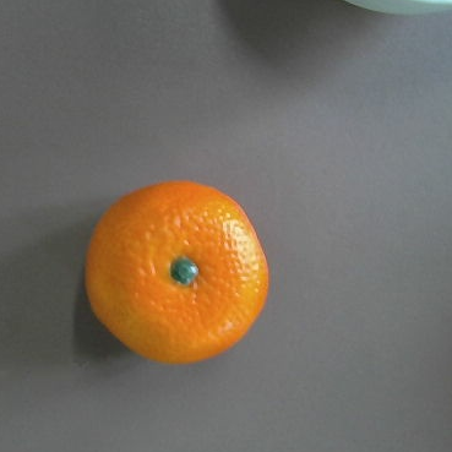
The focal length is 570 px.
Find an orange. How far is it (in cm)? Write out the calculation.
Location: (178, 271)
Endpoints: (146, 187), (203, 358)
Apparent size = sqrt((203 - 146)^2 + (358 - 187)^2) = 180 px
Real size ≈ 6.6 cm
Depth = focal length * real size / apparent size = 570 * 6.6 / 180 = 20.9 cm
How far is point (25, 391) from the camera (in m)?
0.25
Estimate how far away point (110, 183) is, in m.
0.26
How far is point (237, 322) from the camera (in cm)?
20.4
